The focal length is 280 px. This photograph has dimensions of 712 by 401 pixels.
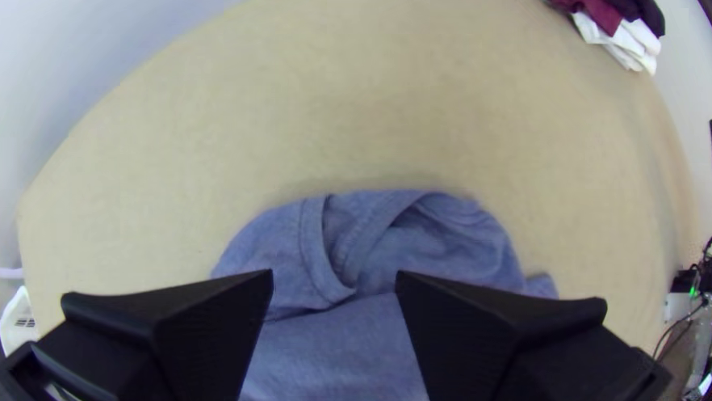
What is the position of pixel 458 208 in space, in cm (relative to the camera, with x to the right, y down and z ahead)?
(7.5, 0.5, 19.2)

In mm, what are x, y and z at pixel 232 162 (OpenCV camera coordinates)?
(-104, -32, 218)

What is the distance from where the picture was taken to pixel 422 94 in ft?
0.76

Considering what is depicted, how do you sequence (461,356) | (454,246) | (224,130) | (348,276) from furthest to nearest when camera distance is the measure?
1. (224,130)
2. (454,246)
3. (348,276)
4. (461,356)

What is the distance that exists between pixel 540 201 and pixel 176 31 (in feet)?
1.65

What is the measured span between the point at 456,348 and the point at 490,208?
175mm

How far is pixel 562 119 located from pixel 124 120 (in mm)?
486

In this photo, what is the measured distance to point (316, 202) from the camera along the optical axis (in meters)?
0.18

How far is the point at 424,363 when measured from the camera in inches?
3.20

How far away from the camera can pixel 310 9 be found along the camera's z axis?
249 millimetres

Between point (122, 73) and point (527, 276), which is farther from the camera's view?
point (122, 73)

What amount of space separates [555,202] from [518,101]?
10.4 cm

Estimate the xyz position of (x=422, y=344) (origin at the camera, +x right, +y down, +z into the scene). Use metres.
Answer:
(0.023, 0.048, 0.084)

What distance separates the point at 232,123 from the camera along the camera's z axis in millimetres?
224

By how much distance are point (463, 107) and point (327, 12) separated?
0.564ft

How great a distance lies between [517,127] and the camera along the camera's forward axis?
0.23m

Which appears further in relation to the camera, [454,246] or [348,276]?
[454,246]

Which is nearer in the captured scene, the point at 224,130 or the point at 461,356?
the point at 461,356

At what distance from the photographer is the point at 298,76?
232mm

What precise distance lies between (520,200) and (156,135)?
1.153 ft

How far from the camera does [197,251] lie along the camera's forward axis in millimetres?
204

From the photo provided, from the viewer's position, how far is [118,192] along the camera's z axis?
0.21 metres

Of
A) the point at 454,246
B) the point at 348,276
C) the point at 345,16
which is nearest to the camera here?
the point at 348,276
